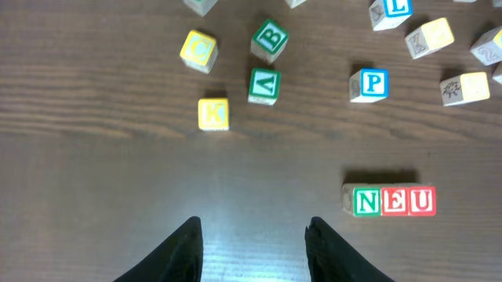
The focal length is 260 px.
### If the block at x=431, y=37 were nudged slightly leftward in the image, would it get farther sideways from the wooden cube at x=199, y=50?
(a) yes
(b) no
b

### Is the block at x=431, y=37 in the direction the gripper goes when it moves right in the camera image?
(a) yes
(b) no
a

